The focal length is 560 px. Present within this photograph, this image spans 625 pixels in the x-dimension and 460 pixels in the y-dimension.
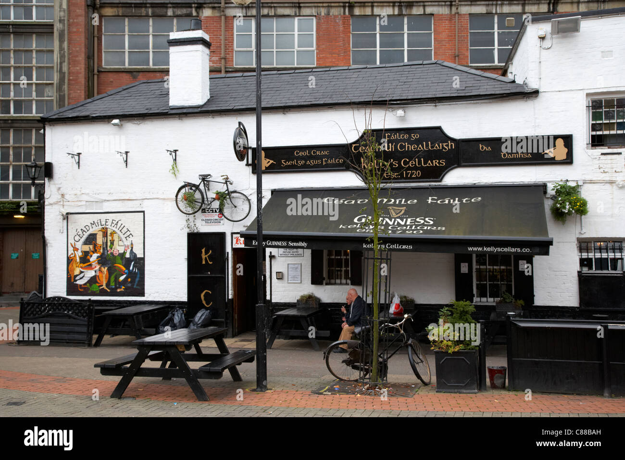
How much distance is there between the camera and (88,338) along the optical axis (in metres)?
12.4

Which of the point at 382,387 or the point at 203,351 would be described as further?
the point at 203,351

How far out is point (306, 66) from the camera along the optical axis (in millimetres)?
24172

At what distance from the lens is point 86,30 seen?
944 inches

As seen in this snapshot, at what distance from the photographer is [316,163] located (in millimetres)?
12977

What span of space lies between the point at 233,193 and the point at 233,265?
68.4 inches

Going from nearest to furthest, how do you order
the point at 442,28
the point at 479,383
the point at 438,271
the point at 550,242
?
the point at 479,383, the point at 550,242, the point at 438,271, the point at 442,28

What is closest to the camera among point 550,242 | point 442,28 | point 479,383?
point 479,383

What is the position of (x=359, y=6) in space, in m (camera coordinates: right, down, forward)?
(2.06, -9.75, 24.20)

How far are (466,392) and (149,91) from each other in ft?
38.9

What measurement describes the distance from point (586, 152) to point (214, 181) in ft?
27.1

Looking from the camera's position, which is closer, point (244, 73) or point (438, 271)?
point (438, 271)

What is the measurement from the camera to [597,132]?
37.9ft

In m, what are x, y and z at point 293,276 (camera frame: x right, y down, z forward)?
(-0.45, 1.09, 13.10)

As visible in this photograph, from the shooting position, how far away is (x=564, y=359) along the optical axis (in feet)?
25.5

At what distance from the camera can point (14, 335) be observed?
13805 millimetres

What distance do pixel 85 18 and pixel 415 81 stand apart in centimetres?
1720

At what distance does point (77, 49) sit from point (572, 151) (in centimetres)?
2068

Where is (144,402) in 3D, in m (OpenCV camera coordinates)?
(-2.31, 2.37, 7.62)

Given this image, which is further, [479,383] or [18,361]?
[18,361]

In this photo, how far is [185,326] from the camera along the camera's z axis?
514 inches

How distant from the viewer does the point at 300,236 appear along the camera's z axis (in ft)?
37.8

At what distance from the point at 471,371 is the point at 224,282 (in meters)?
7.03
